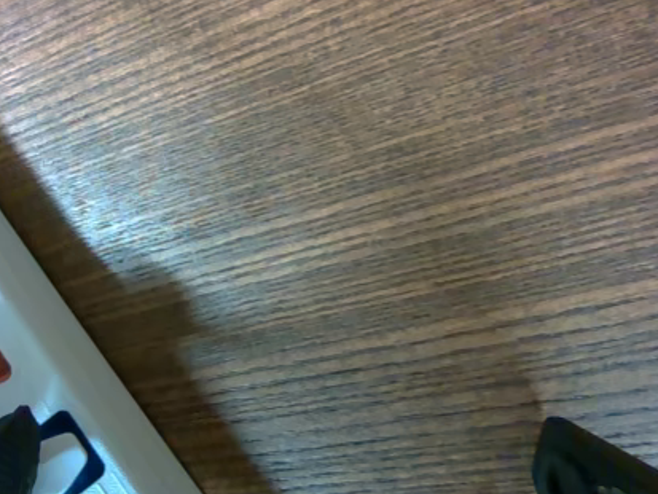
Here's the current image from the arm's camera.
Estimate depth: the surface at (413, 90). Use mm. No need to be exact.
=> 104 mm
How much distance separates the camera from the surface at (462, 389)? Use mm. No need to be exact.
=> 105 mm
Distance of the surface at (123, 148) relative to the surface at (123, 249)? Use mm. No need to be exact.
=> 23 mm
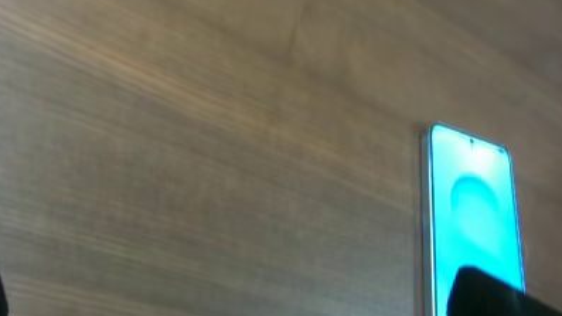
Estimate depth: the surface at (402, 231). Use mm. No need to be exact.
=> 264 mm
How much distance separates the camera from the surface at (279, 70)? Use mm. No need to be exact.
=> 249 mm
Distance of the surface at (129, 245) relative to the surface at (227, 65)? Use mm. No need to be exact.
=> 102 mm
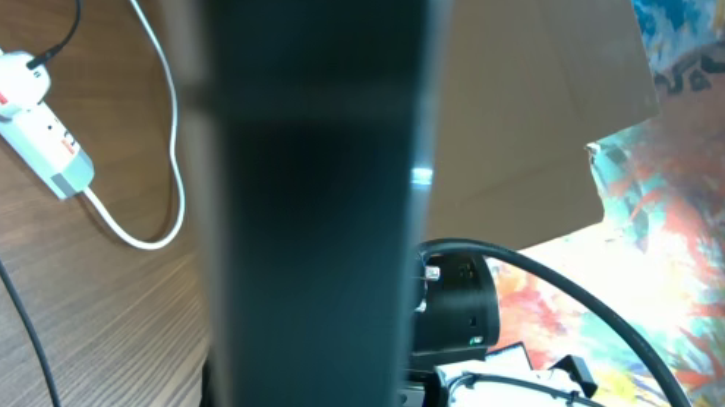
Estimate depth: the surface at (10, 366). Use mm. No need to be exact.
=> 379 mm
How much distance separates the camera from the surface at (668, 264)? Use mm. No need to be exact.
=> 2435 mm
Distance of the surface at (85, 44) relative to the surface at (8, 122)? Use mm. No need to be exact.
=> 235 mm
